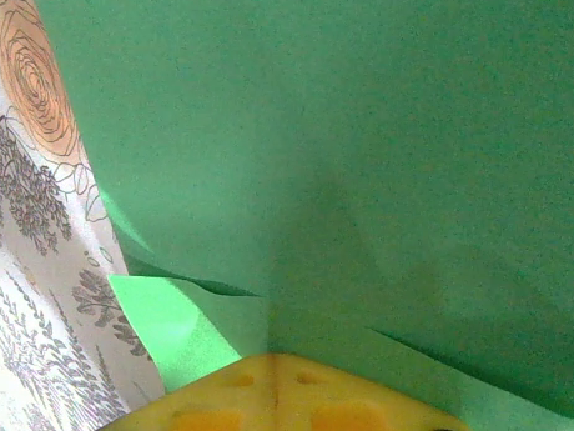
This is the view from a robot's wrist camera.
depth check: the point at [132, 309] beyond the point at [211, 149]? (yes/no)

yes

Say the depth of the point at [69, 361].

7.4in

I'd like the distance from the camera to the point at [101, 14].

3.4in

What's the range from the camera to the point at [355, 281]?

2.9in

